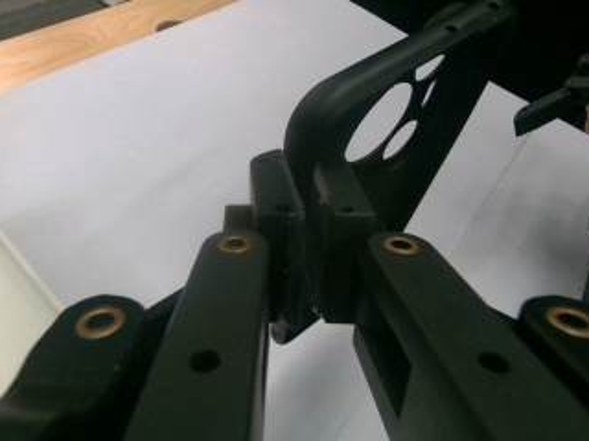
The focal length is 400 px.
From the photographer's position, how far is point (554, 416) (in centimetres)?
4.7

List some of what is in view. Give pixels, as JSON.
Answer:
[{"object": "case", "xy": [394, 129]}]

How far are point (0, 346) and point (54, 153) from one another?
162 mm

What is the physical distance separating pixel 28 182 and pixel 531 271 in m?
0.43

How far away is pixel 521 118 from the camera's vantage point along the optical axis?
1.077ft

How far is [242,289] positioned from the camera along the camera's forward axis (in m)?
0.07

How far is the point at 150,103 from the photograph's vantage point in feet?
1.23

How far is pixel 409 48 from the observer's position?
0.11 metres

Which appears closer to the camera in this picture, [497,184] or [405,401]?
[405,401]

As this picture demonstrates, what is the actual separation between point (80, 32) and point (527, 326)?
1.751ft

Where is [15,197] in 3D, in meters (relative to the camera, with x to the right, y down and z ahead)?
(-0.209, -0.017, 0.283)

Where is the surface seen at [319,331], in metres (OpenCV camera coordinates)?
(0.017, 0.079, 0.283)

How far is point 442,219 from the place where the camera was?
1.239 feet

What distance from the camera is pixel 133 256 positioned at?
28.0 cm

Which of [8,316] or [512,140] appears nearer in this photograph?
[8,316]

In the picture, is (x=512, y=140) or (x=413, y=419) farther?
(x=512, y=140)

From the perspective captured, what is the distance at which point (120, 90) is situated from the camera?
376 millimetres

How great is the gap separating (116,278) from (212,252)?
0.726ft
